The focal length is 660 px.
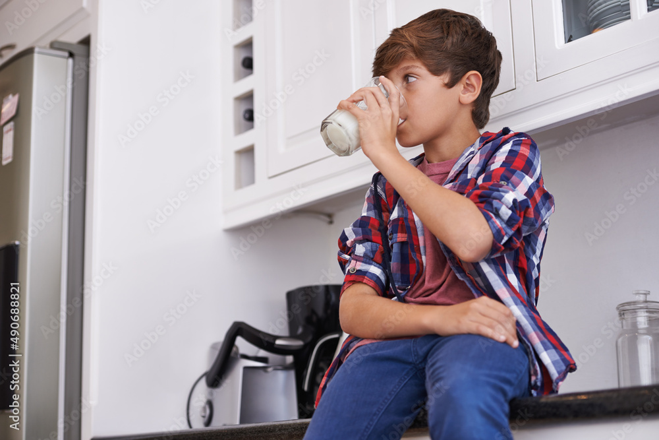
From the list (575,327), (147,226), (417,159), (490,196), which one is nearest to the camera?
(490,196)

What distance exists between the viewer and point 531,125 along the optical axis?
3.90 feet

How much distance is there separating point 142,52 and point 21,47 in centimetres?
59

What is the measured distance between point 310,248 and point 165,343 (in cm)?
53

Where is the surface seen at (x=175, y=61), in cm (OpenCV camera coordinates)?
(-42, -43, 179)

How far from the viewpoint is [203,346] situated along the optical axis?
1.70 metres

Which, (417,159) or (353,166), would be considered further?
(353,166)

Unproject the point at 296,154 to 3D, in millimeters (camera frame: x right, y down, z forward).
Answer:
(-81, -160, 1614)

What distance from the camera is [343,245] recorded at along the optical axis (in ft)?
3.51

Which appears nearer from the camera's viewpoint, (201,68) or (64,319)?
(64,319)

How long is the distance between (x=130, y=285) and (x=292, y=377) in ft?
1.47

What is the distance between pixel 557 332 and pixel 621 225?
0.86 ft

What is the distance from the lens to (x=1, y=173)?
5.44 ft

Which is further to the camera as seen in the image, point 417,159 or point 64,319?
point 64,319

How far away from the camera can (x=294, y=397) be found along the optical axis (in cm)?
159

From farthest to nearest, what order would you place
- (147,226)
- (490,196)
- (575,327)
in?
(147,226) → (575,327) → (490,196)

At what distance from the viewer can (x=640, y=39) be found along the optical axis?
1046 mm

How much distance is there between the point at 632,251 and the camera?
4.25ft

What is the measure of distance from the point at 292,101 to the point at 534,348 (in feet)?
3.28

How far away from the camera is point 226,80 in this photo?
186cm

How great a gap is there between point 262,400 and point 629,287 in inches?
33.3

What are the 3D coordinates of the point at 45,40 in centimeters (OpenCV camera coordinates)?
(-82, -52, 192)

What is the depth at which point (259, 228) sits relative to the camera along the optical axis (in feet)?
6.03
